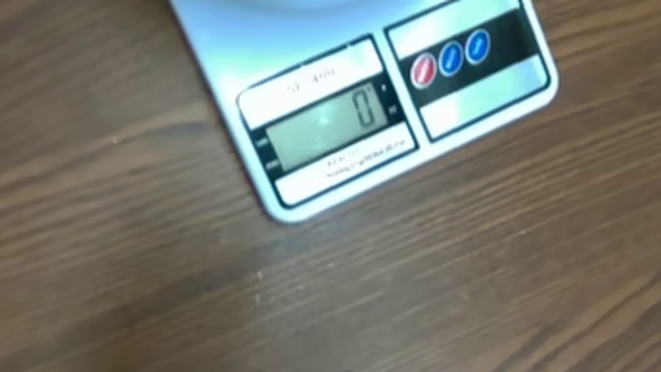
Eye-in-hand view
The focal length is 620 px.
<question>The display located at x=332, y=121 — depth, in centimetres? Answer in JSON.</question>
<answer>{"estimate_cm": 27.3}</answer>
<question>camera to the spot at x=311, y=79 distance pls
Answer in centimetres. Answer in JSON.</question>
<answer>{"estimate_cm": 27.0}</answer>
<question>Using depth, how far is the spot at x=27, y=219 from the display located at x=332, y=121, in centimetres? Answer in JSON.</question>
<answer>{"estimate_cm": 13.8}</answer>
<question>camera to the spot at x=27, y=219 distance pls
Answer in centimetres. Answer in JSON.</question>
<answer>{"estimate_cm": 26.7}</answer>
<question>Of the spot at x=311, y=8 and the spot at x=537, y=4, is the latter farther from the camera? Answer in JSON.</question>
<answer>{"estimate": true}</answer>
<question>Guess how far the spot at x=215, y=294 is from the lens. Answer in centimetres. Answer in JSON.</question>
<answer>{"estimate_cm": 27.7}</answer>
<question>Could you work out the distance between the spot at x=311, y=8 and the spot at x=439, y=100, in centimetres? Answer in JSON.</question>
<answer>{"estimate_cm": 7.0}</answer>
<question>Distance from camera to the spot at x=439, y=100: does it exceed 12 centimeters? Answer in JSON.</question>
<answer>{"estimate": true}</answer>
